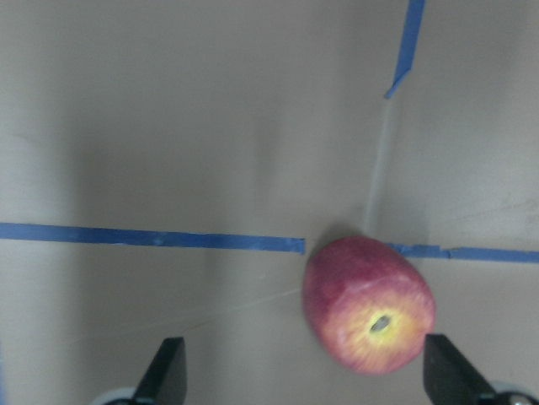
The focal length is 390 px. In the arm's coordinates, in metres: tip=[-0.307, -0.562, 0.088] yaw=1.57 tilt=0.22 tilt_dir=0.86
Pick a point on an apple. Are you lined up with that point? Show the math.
Apple: at (369, 305)
Going straight down, the gripper lands at: (266, 255)
Error right in the picture ≈ 0.044 m
Error up in the picture ≈ -0.007 m
Picture right, in the arm's axes = (cos(yaw), sin(yaw)) = (cos(1.57), sin(1.57)) = (0.001, 1.000)
Picture up, in the arm's axes = (-sin(yaw), cos(yaw)) = (-1.000, 0.001)
Move = error right × picture right + error up × picture up = 0.044 × (0.001, 1.000) + (-0.007) × (-1.000, 0.001) = (0.007, 0.044) m
New position = tip + move = (-0.307, -0.562) + (0.007, 0.044) = (-0.300, -0.518) m
Length of the move = √(0.007² + 0.044²) = 0.045 m
Lined up (within 0.02 m)? 0.045 ≥ 0.02, so no
